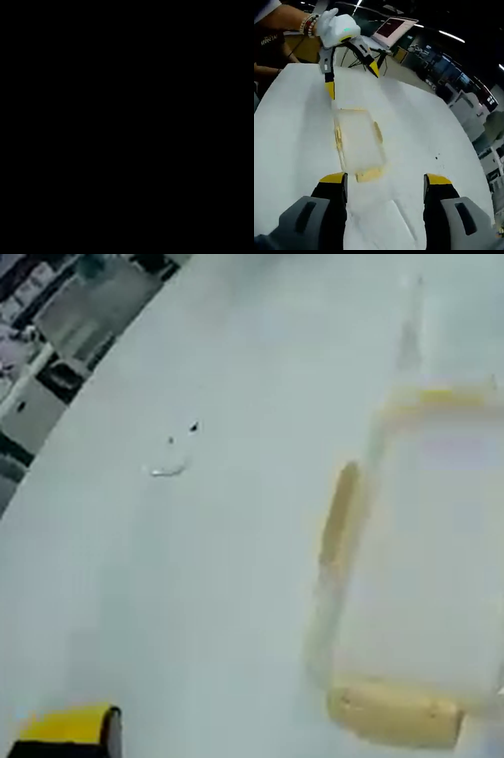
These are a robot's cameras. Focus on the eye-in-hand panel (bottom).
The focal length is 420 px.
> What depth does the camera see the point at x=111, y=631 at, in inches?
~13.5 inches.
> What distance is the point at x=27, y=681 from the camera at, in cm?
~40.4 centimeters.
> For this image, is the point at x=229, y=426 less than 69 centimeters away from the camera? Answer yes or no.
Yes.
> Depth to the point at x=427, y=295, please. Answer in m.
~0.326 meters.
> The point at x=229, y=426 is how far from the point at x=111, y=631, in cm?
~21.2 centimeters.
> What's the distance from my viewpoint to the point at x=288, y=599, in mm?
~245 millimeters.
